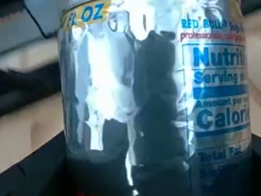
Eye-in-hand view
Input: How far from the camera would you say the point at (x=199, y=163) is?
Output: Roughly 7.0 centimetres.
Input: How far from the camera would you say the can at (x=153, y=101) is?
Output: Roughly 7.0 centimetres.
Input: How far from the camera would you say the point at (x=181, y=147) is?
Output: Roughly 6.9 centimetres.
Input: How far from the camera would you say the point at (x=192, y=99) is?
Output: Roughly 7.0 centimetres.
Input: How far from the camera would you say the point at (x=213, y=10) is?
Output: Roughly 7.3 centimetres.
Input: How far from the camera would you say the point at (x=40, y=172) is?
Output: Roughly 7.1 centimetres.
